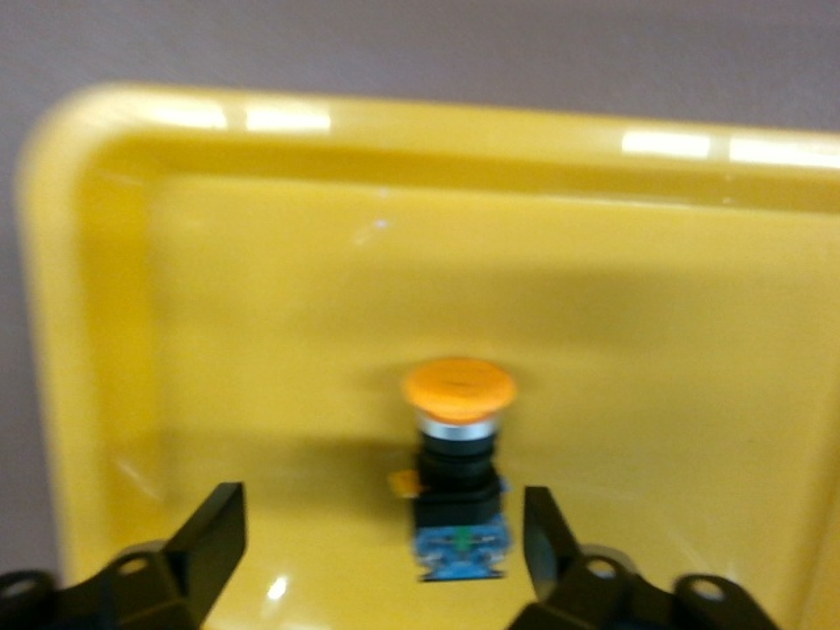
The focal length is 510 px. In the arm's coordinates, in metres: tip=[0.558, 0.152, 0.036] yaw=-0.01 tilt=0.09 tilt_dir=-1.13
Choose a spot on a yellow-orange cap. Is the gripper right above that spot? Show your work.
Yellow-orange cap: pixel (456, 390)
Spot straight below the gripper: (391, 444)
Offset right in the image ≈ 0.024 m
Offset up in the image ≈ 0.031 m
Image right, in the arm's axes = (cos(yaw), sin(yaw)) = (cos(-0.01), sin(-0.01)) = (1.000, -0.010)
Image up, in the arm's axes = (-sin(yaw), cos(yaw)) = (0.010, 1.000)
Move = offset right * image right + offset up * image up = 0.024 * (1.000, -0.010) + 0.031 * (0.010, 1.000) = (0.024, 0.031) m
Goal = tip + move = (0.558, 0.152) + (0.024, 0.031) = (0.582, 0.183) m
Length of the move = sqrt(0.024^2 + 0.031^2) = 0.039 m
Lined up (within 0.02 m)? 0.039 >= 0.02, so no
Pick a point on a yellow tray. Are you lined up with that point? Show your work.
Yellow tray: pixel (250, 256)
Spot straight below the gripper: (391, 444)
Offset right in the image ≈ -0.050 m
Offset up in the image ≈ 0.077 m
Image right, in the arm's axes = (cos(yaw), sin(yaw)) = (cos(-0.01), sin(-0.01)) = (1.000, -0.010)
Image up, in the arm's axes = (-sin(yaw), cos(yaw)) = (0.010, 1.000)
Move = offset right * image right + offset up * image up = -0.050 * (1.000, -0.010) + 0.077 * (0.010, 1.000) = (-0.049, 0.077) m
Goal = tip + move = (0.558, 0.152) + (-0.049, 0.077) = (0.509, 0.229) m
Length of the move = sqrt((-0.049)^2 + 0.077^2) = 0.091 m
Lined up (within 0.02 m)? 0.091 >= 0.02, so no
